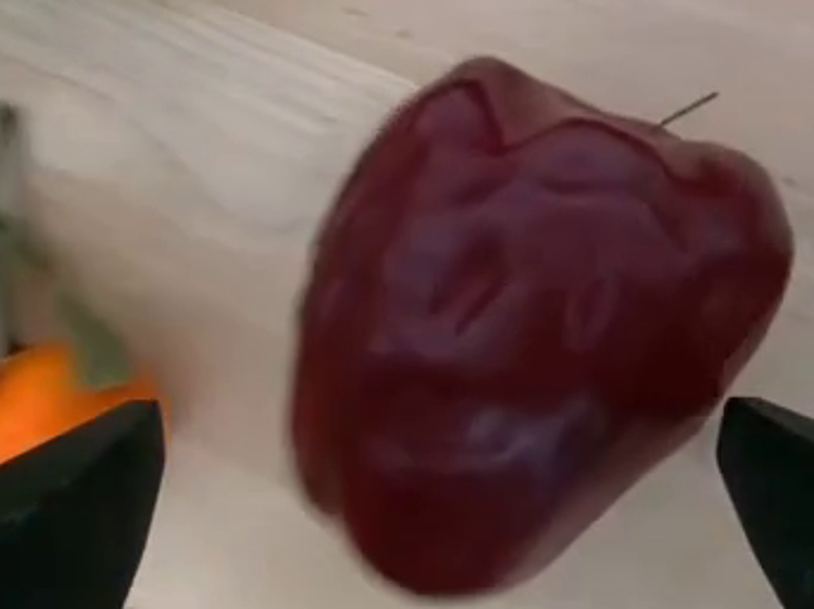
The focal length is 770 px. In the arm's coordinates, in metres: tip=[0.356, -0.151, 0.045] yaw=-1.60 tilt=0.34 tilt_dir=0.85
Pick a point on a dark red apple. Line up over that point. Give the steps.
Dark red apple: pixel (539, 317)
Where the gripper would land: (438, 428)
Error right in the picture: about 0.013 m
Error up in the picture: about 0.018 m
Picture right, in the arm's axes = (cos(yaw), sin(yaw)) = (cos(-1.60), sin(-1.60)) = (-0.029, -1.000)
Picture up, in the arm's axes = (-sin(yaw), cos(yaw)) = (1.000, -0.029)
Move = error right * picture right + error up * picture up = 0.013 * (-0.029, -1.000) + 0.018 * (1.000, -0.029) = (0.018, -0.014) m
Target = tip + move = (0.356, -0.151) + (0.018, -0.014) = (0.374, -0.165) m
Distance to move = sqrt(0.018^2 + (-0.014)^2) = 0.023 m
Lined up before moving (within 0.02 m)? 0.023 >= 0.02, so no
